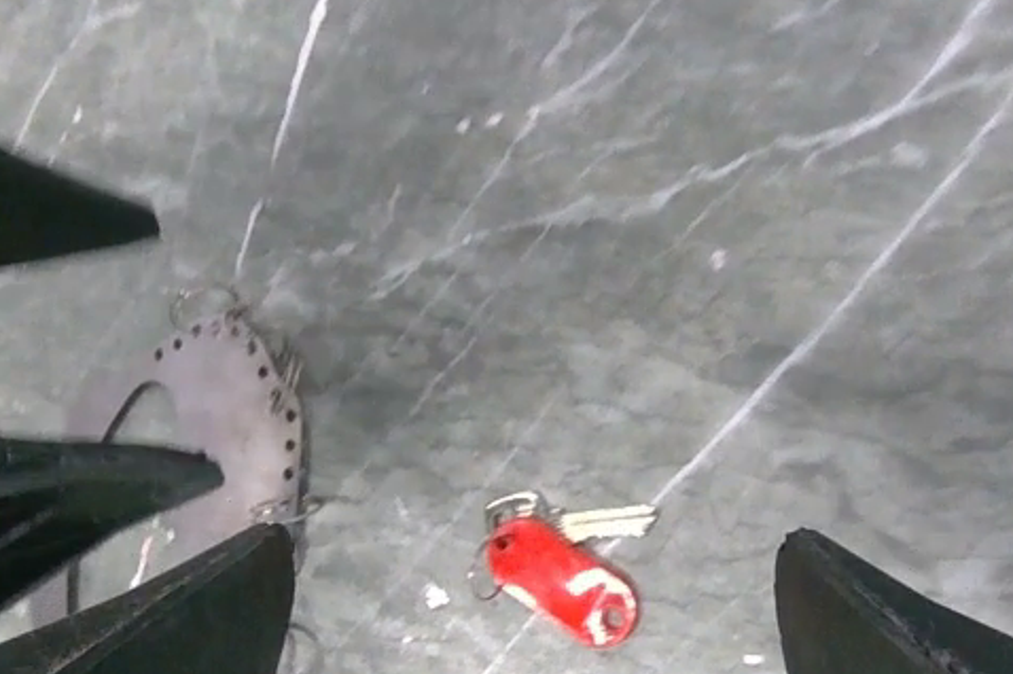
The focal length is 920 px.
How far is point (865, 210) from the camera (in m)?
0.237
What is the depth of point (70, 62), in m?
0.355
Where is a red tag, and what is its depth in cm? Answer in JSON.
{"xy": [549, 573], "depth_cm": 26.4}
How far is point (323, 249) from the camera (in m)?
0.304
